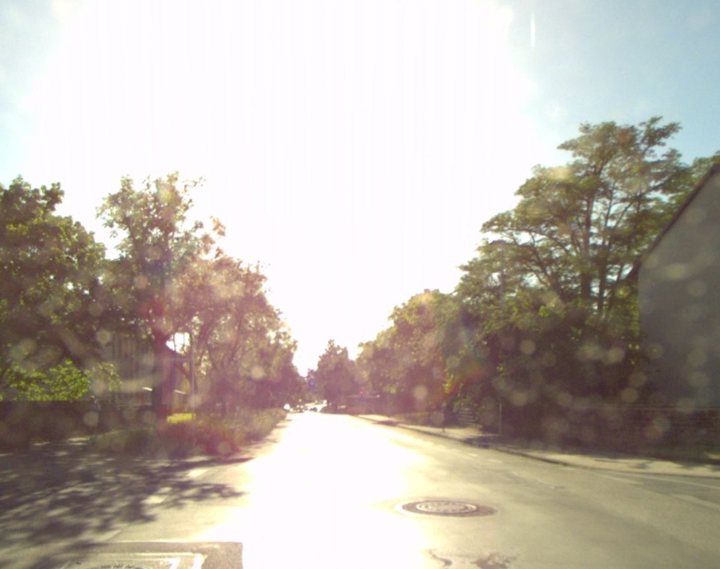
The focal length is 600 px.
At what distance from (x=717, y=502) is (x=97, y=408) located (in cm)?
2099

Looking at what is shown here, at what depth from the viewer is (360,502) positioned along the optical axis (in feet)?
29.6

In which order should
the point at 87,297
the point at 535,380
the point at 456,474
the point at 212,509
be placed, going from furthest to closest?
the point at 87,297 → the point at 535,380 → the point at 456,474 → the point at 212,509

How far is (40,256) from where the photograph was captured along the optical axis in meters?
19.9

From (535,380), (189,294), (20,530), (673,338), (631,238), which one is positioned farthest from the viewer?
(631,238)

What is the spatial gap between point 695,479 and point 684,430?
427 centimetres

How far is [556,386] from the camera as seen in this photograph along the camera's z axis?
22202mm

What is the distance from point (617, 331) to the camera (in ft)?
74.2

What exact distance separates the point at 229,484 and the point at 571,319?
18.9m

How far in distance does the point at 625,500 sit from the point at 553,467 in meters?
6.04

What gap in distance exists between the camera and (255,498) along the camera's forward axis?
30.6 ft

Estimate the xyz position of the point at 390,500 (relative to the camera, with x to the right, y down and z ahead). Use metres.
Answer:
(0.46, 3.40, 9.06)

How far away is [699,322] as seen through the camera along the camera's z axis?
2460cm

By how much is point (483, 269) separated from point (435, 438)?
1229 cm

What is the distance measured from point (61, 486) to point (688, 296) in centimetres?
2408

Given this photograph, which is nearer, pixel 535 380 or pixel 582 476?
pixel 582 476

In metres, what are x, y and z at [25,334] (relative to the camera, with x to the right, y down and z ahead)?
(-10.40, 1.54, 17.86)

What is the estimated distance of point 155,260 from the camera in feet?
55.9

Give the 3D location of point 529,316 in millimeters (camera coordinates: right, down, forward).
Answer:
(6806, 1446, 25342)

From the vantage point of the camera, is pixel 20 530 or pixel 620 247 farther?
pixel 620 247

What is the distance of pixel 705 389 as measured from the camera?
23.8m

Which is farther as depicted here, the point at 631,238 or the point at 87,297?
the point at 631,238

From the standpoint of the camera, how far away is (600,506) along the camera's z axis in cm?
918
